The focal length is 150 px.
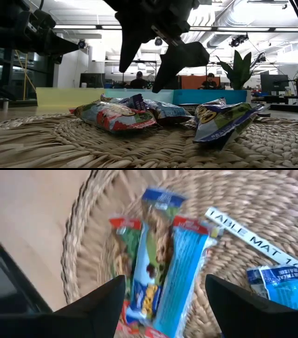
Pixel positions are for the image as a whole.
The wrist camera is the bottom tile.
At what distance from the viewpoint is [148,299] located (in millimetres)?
148

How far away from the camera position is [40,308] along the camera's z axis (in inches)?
9.83

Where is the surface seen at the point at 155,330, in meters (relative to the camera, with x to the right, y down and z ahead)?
(0.004, 0.082, 0.162)

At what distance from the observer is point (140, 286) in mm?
148

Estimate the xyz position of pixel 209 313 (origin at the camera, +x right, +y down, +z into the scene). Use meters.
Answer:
(0.058, 0.059, 0.152)

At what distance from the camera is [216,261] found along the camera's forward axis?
0.144m

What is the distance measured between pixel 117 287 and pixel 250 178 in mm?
137

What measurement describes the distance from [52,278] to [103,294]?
20.7 centimetres

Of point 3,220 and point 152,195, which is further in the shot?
point 3,220

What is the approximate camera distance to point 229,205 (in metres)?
0.134

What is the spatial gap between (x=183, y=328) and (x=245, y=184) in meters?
0.151

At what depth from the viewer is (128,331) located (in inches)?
7.16

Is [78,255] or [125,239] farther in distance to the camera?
[78,255]

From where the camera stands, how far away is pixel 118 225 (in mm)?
159

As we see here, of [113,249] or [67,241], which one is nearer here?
[113,249]

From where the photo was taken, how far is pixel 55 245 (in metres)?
0.220

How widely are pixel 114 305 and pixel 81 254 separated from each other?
0.147m
